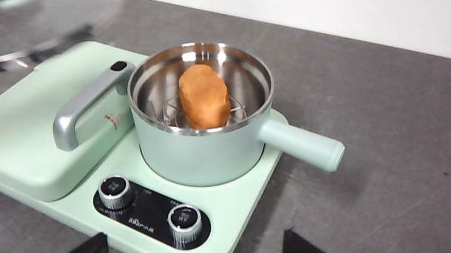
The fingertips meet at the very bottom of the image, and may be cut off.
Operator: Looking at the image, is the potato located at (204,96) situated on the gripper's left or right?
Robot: right
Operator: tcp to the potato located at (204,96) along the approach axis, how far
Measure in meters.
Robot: 0.282
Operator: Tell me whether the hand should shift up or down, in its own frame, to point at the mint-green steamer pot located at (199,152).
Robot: down
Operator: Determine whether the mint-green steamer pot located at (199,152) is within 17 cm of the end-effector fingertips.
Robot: No
